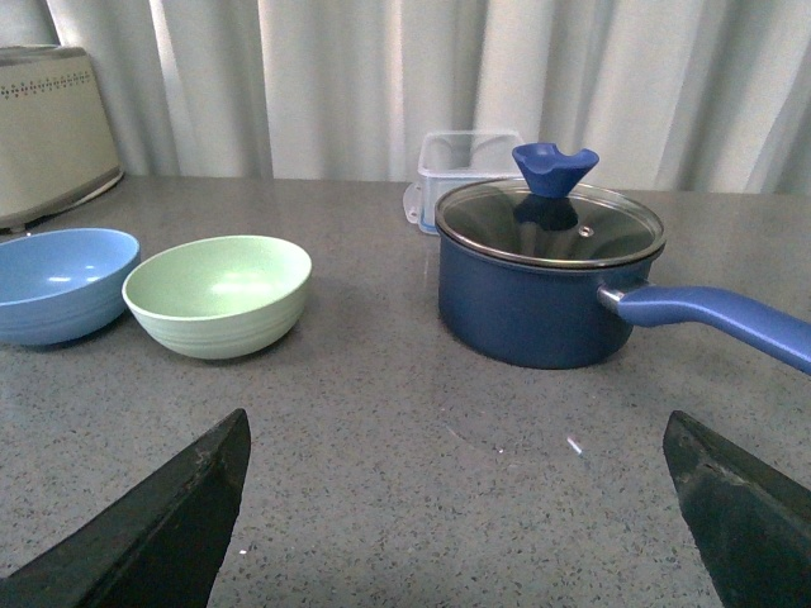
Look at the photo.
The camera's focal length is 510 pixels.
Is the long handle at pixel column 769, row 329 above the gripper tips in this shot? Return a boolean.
true
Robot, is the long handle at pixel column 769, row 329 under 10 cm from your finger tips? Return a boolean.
false
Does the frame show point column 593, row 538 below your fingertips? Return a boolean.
true
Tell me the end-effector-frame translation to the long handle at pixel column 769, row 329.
right: 17.0 cm, down: 6.2 cm, forward: 13.3 cm
